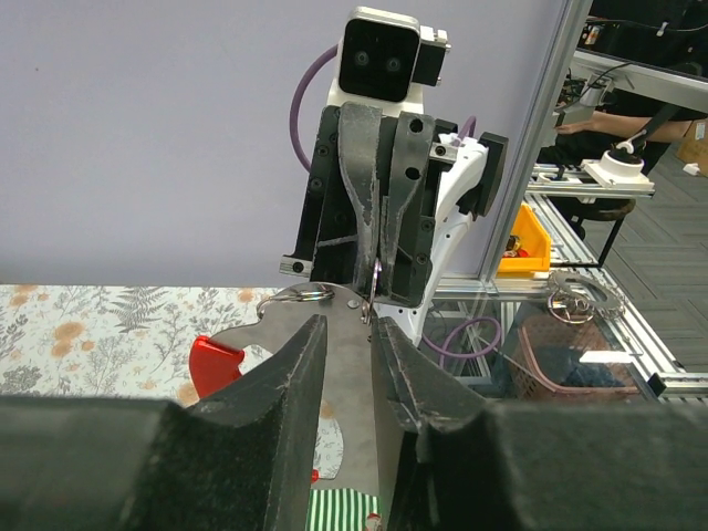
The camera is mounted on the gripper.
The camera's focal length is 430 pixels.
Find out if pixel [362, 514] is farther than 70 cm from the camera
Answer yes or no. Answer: No.
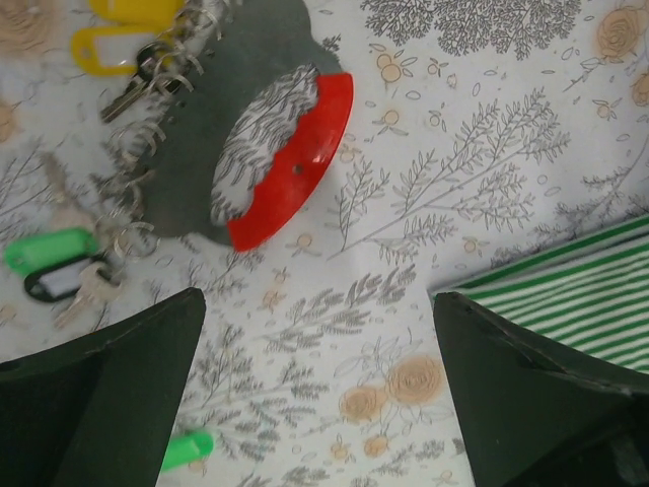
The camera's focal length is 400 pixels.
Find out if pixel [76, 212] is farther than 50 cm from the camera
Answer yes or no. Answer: No.
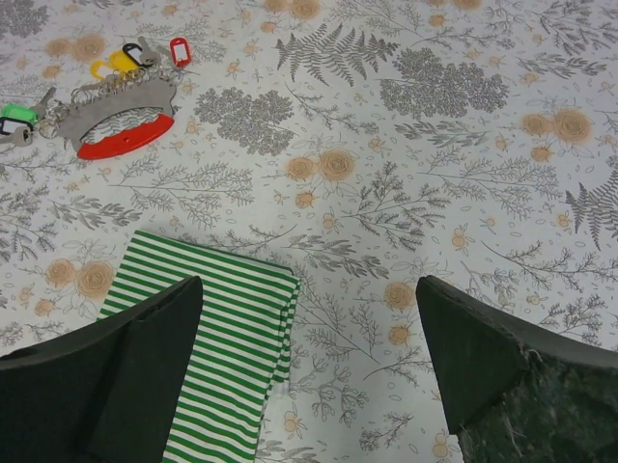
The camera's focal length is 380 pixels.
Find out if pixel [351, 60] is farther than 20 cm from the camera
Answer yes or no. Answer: Yes.
